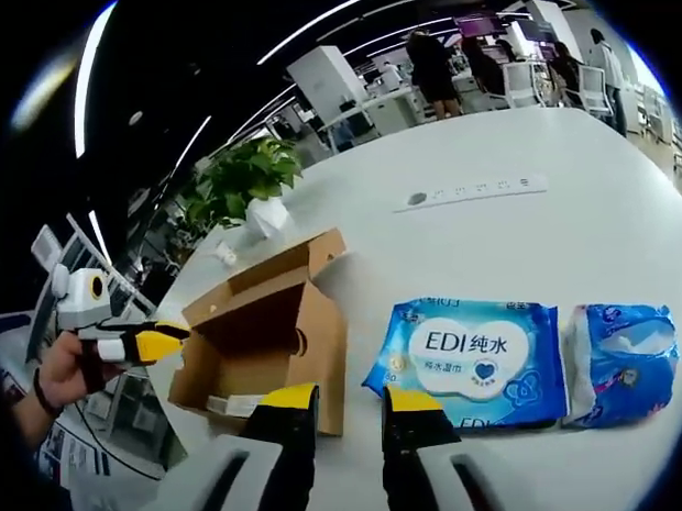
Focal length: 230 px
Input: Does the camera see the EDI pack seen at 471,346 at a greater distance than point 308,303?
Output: nope
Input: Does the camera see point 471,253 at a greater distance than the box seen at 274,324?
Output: nope
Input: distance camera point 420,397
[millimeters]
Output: 82 mm
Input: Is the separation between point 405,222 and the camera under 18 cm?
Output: nope
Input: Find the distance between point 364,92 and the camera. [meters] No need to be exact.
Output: 4.48 m
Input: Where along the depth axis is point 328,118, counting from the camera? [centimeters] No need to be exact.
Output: 482 cm
